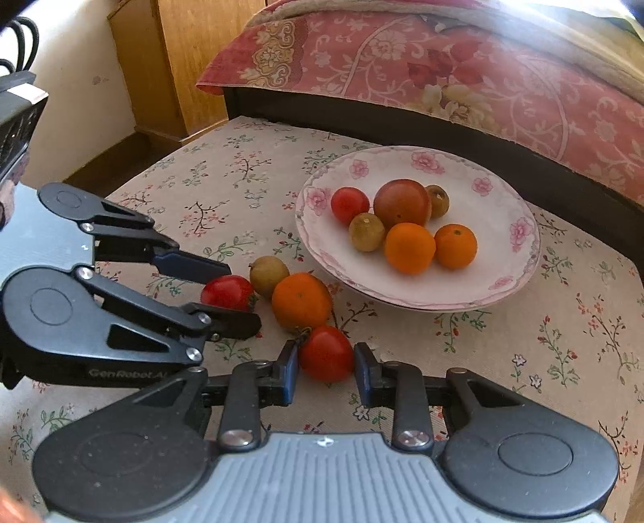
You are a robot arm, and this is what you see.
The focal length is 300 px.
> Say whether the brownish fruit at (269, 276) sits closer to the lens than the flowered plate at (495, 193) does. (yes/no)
yes
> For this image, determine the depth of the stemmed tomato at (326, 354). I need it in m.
0.13 m
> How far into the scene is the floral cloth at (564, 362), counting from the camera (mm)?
145 mm
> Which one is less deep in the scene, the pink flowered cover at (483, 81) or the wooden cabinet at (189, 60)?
the pink flowered cover
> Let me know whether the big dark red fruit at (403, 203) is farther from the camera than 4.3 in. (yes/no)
yes
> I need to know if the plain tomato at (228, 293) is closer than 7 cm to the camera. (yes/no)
no
